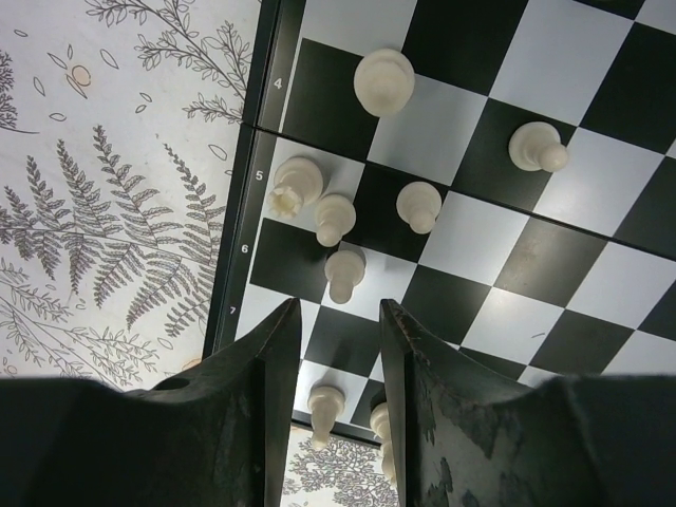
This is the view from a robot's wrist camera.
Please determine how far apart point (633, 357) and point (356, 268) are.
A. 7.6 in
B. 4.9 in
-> B
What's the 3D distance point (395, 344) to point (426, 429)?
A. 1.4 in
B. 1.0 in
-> A
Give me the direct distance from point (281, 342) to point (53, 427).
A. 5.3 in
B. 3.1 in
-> B
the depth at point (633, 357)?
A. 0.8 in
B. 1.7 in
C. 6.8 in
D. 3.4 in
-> C
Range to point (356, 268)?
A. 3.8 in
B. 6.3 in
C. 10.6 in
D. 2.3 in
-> B
